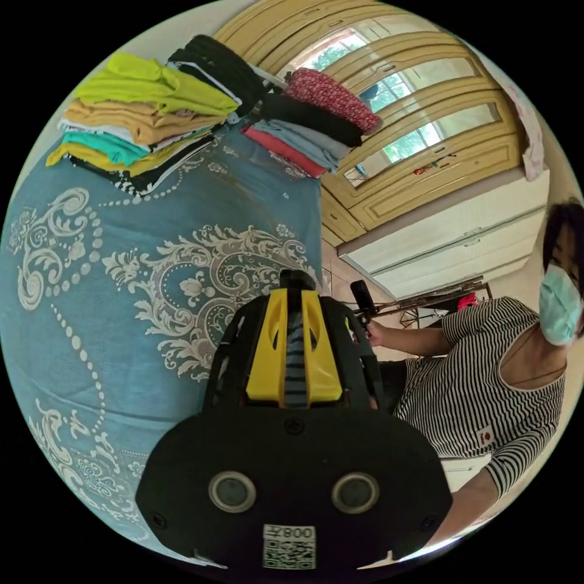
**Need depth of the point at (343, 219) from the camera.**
~137.8 cm

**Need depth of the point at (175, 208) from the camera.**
~26.6 cm

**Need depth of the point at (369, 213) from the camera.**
~127.2 cm

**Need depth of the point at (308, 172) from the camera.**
~64.1 cm

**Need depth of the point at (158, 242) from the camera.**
~23.6 cm

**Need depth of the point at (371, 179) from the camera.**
~98.4 cm

